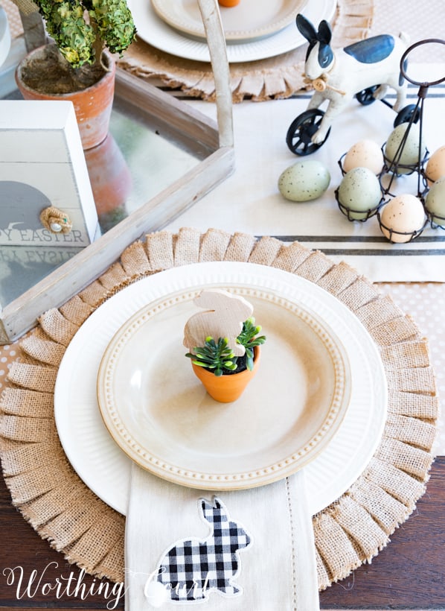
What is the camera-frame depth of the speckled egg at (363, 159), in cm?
111.1
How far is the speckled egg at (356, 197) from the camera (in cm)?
106.9
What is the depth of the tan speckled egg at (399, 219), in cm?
105.0
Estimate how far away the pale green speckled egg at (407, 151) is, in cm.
111.9
